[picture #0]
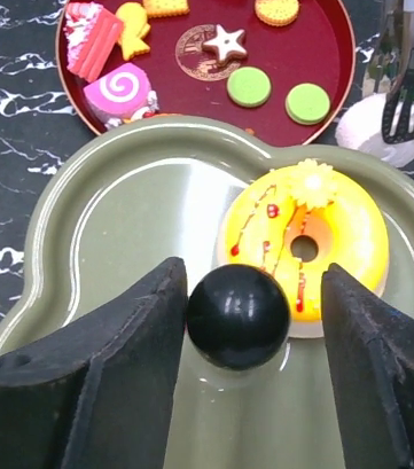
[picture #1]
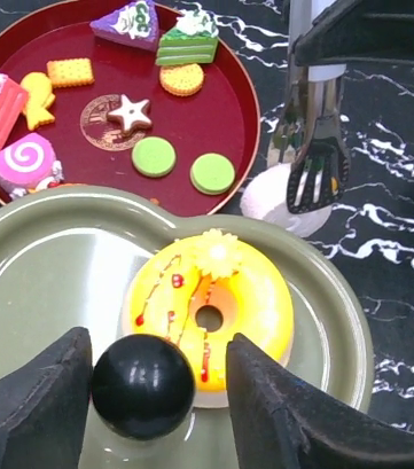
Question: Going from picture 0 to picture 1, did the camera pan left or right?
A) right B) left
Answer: A

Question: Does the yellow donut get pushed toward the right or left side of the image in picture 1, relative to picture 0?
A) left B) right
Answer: A

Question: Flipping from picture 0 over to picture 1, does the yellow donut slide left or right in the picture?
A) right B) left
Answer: B

